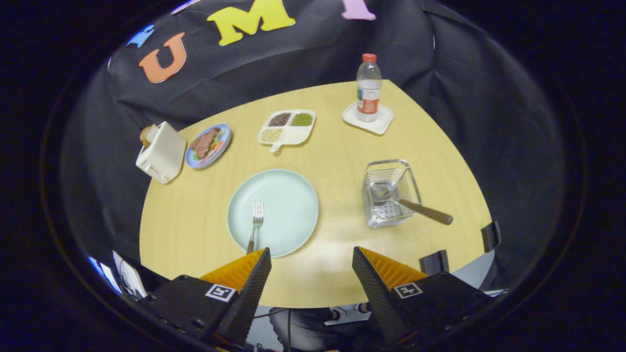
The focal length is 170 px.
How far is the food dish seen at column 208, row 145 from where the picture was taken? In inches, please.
About 19.0 in.
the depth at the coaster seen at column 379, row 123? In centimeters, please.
About 43.0 cm.
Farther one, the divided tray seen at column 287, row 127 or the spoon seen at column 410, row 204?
The divided tray.
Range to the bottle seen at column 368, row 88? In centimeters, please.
About 34.2 cm.
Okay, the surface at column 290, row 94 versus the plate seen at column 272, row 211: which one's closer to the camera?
The plate seen at column 272, row 211.
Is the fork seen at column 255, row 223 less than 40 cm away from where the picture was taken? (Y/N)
Y.
